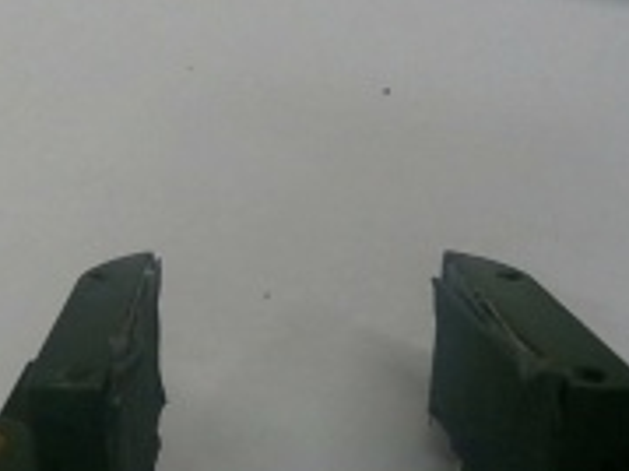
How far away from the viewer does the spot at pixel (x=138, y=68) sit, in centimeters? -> About 16.4 centimeters.
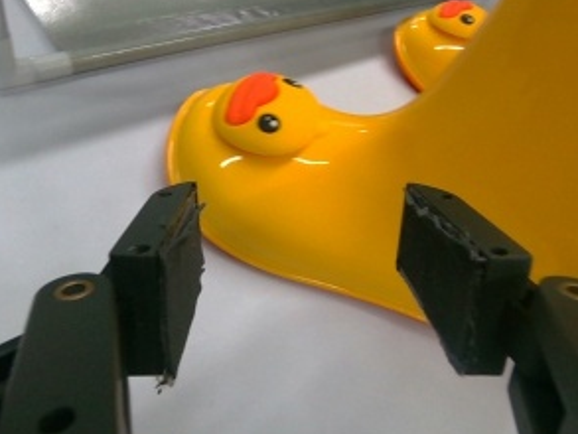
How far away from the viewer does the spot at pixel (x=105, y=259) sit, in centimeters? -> About 16.9 centimeters.
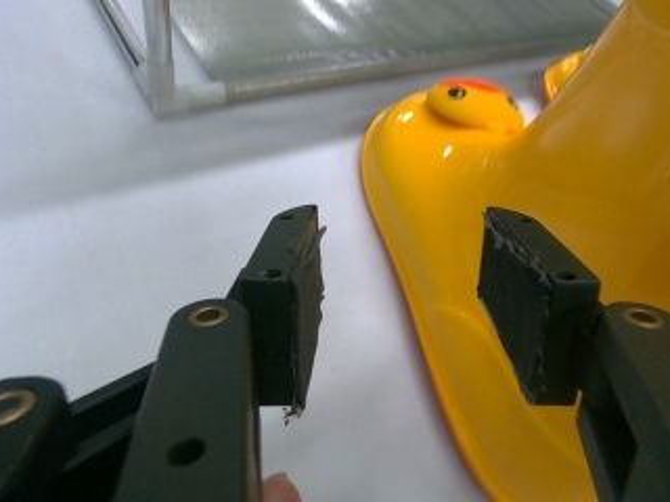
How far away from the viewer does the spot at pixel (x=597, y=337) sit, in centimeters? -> About 7.1 centimeters.
